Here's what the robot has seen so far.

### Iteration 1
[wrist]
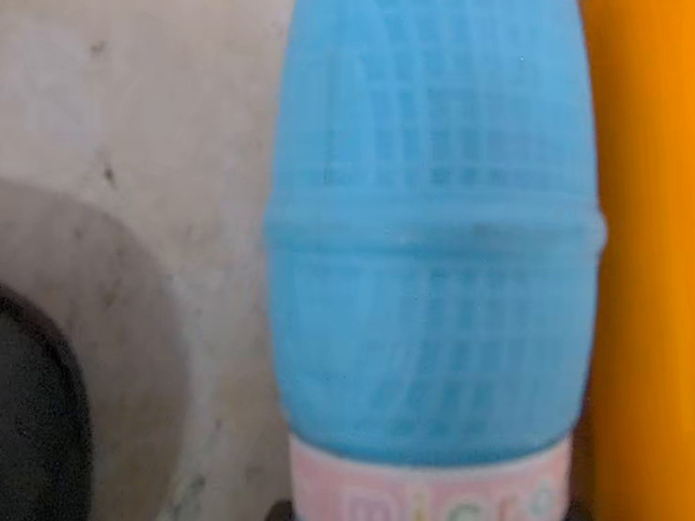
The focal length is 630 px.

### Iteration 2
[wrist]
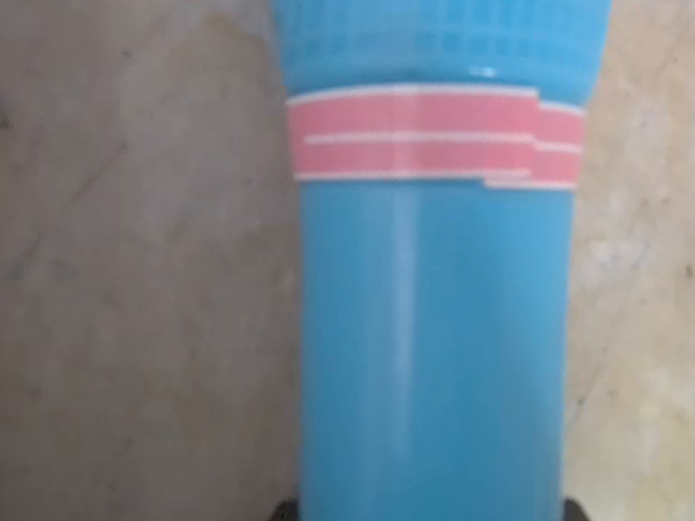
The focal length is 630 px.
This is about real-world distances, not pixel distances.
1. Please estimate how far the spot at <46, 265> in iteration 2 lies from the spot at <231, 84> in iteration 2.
3.3 centimetres
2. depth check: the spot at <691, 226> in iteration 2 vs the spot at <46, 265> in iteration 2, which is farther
The spot at <691, 226> in iteration 2
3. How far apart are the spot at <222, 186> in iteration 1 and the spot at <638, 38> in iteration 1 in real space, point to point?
6.9 centimetres
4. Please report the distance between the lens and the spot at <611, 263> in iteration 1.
9.2 centimetres
